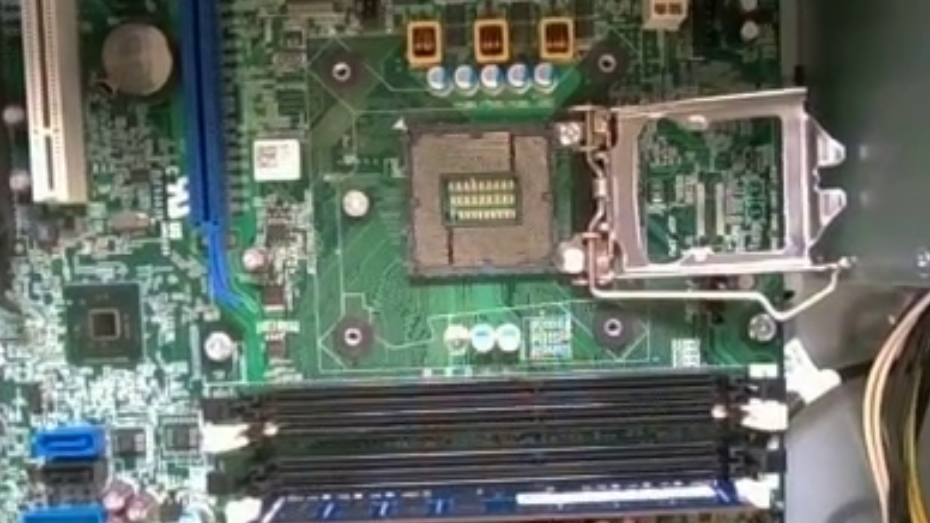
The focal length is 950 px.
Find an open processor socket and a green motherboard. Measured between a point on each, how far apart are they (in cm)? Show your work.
Open processor socket: pixel (492, 202), depth: about 27.1 cm
Green motherboard: pixel (310, 308), depth: about 27.4 cm
Offset across the image: about 6.1 cm
Depth offset = 27.4 - 27.1 = 0.3 cm
Straight-line distance = sqrt(offset across the image^2 + depth offset^2) = sqrt(6.1^2 + 0.3^2) = 6.1 cm
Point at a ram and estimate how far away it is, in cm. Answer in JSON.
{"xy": [502, 505], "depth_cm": 25.7}
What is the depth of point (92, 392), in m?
0.276
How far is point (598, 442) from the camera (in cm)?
27.4
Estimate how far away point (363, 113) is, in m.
0.270
